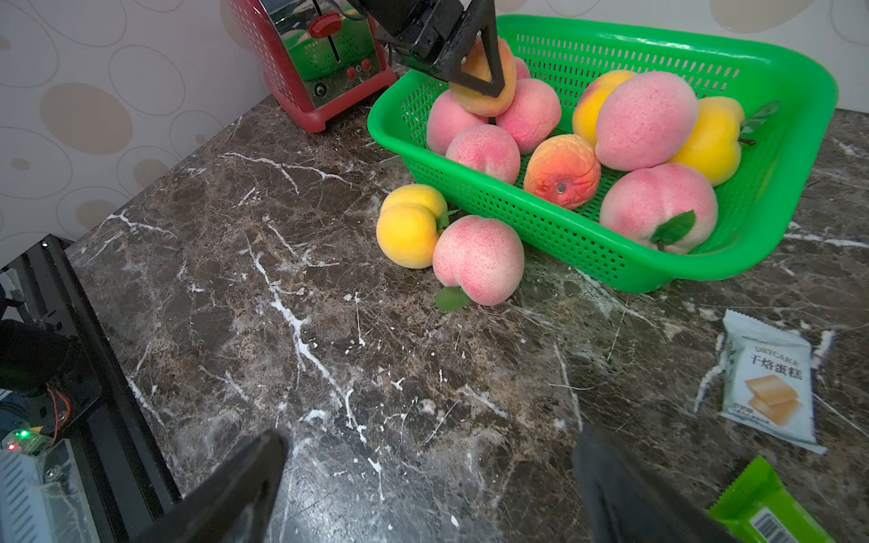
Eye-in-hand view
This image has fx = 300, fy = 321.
- sideways and vertical correction to aim the gripper at the pink peaches at pixel x=484, y=150 (cm)? A rough figure will do.
= right 5; up 5
- How far in front of the tool tip does the snack packets at pixel x=771, y=380 sit along the gripper's pointing direction, ignoring sideways offset (cm)? A rough figure will do. Digits only.
= 10
- What distance separates the pink peaches at pixel x=484, y=150 from the camera (cm)? A rough figure will do. Digits only.
= 31
- need to line the fingers up with the snack packets at pixel x=771, y=380, which way, left or right?
= right
